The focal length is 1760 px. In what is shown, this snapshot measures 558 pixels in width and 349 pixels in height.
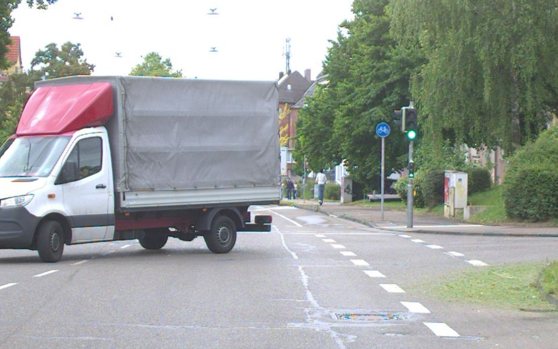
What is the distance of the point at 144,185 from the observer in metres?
30.7

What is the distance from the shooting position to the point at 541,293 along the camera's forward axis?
24244 millimetres

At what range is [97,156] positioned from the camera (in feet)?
101

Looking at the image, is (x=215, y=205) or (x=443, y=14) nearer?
(x=215, y=205)

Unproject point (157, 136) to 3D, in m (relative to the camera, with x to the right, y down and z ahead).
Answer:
(-2.14, -0.67, 31.12)

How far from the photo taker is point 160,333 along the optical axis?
17.4 m

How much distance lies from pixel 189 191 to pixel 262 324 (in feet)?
43.1

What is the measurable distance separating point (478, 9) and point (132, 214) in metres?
26.0

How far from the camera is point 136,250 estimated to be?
107 ft

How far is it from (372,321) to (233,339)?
2840 millimetres

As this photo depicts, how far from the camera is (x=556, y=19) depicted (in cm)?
5390

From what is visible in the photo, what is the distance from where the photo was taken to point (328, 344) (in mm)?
16742

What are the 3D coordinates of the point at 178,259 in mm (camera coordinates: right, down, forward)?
(-1683, 1420, 29604)

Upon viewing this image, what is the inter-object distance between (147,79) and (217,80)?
1.76 metres

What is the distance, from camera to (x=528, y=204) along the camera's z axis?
151 feet

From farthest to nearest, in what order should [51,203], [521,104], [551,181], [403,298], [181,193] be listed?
[521,104]
[551,181]
[181,193]
[51,203]
[403,298]

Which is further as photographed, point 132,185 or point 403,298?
point 132,185

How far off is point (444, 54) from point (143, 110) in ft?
111

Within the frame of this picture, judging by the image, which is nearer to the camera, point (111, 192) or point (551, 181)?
point (111, 192)

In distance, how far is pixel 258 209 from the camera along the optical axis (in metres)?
33.2

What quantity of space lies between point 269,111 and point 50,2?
796 inches

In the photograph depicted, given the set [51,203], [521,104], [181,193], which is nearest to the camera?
[51,203]

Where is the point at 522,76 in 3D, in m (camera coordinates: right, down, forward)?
(7.68, -3.05, 55.57)
